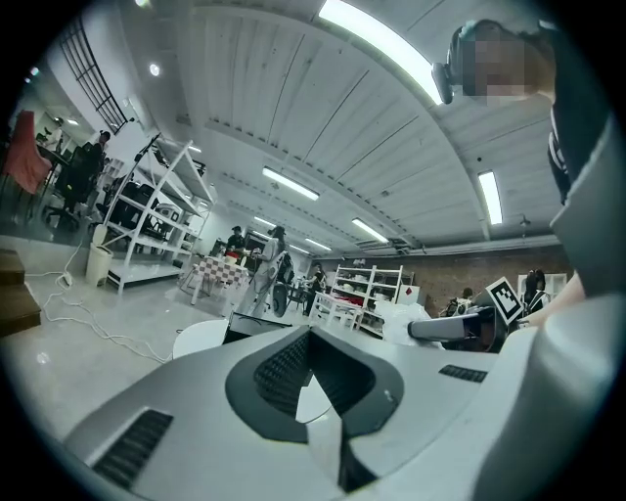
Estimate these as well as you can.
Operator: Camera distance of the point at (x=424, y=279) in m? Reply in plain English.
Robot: Approximately 3.60 meters.
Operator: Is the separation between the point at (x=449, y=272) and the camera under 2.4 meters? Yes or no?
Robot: No
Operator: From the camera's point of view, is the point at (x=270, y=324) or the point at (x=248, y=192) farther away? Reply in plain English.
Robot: The point at (x=248, y=192) is further away.
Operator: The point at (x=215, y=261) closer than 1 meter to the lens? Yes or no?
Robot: No
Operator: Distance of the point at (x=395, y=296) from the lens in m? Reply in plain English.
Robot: Estimated at 3.59 meters.
